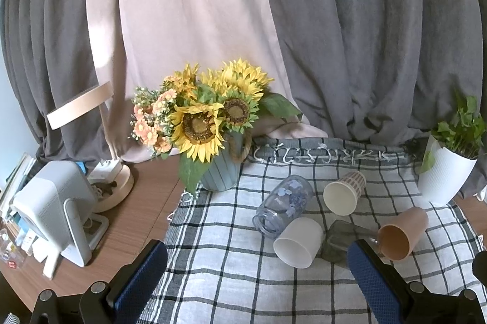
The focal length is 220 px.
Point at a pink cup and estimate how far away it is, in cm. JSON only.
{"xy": [395, 236], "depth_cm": 32.4}
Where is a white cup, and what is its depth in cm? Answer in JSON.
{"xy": [298, 244], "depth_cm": 30.6}
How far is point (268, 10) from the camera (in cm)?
41.4
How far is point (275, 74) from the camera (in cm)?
46.9
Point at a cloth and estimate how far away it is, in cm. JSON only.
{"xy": [232, 322], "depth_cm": 27.0}
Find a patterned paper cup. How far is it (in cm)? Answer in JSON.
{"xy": [342, 195], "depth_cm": 39.9}
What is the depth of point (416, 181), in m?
0.47
